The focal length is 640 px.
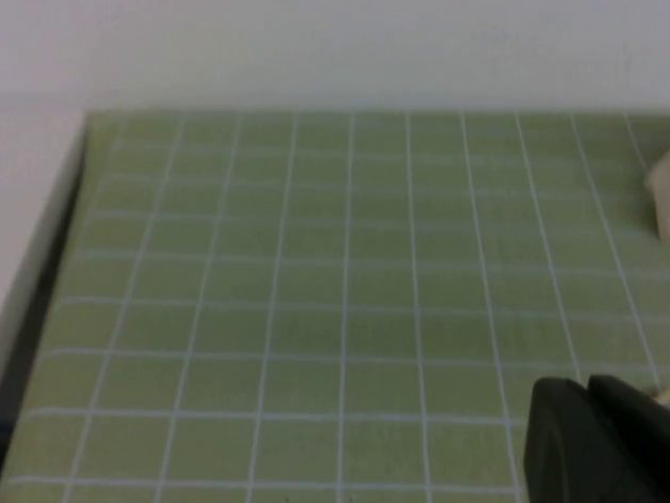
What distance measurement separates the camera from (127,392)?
1.303ft

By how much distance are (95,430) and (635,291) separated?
368 millimetres

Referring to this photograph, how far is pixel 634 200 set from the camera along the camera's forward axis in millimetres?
521

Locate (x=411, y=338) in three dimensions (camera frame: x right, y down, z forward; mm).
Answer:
(51, 58, 428)

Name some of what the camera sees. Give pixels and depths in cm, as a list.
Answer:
- pencil case (665, 188): 48.0 cm

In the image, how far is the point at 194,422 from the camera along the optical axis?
0.385 m

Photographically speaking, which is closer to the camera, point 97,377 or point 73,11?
point 97,377

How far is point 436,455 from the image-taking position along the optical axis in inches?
14.75

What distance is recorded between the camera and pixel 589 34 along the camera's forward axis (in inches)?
21.67

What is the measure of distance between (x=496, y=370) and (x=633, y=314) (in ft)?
0.364

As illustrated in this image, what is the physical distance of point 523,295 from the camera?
45.4 centimetres

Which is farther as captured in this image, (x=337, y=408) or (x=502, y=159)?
(x=502, y=159)

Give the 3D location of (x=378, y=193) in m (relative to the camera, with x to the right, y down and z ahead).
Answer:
(0.035, -0.047, 0.520)

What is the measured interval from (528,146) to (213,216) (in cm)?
27.6

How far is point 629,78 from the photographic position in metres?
0.584

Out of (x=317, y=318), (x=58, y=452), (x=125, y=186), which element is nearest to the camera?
(x=58, y=452)

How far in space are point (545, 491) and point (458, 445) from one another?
0.955 feet

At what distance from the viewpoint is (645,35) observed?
55.1 centimetres
